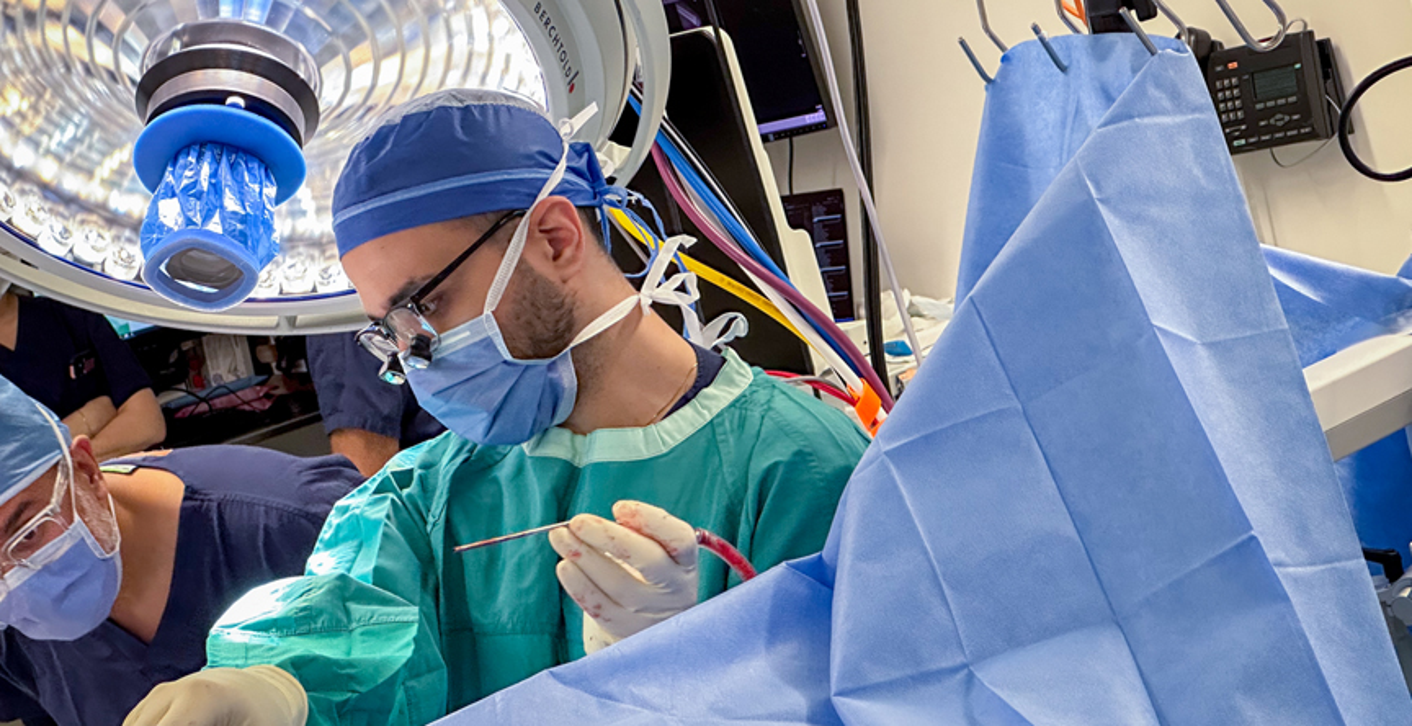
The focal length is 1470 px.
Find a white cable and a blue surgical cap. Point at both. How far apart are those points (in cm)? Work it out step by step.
White cable: at (783, 304), depth ≈ 143.5 cm
Blue surgical cap: at (458, 164), depth ≈ 130.3 cm
Gap in the image plane ≈ 31.9 cm
Depth gap = 143.5 − 130.3 = 13.2 cm
Total distance = √(gap in the image plane² + depth gap²) = √(31.9² + 13.2²) = 34.5 cm
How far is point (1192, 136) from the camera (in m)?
0.928
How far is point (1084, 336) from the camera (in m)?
0.885
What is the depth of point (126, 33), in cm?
93.4
